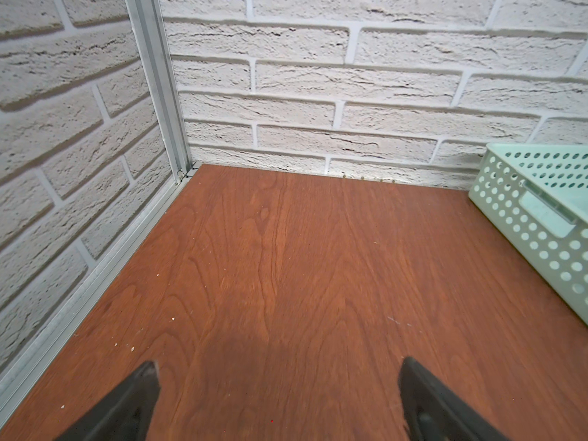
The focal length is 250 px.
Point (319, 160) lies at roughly 469 millimetres from the camera.
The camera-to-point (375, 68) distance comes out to 379 millimetres.
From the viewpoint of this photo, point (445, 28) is 349 millimetres away.
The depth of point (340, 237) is 341 millimetres.
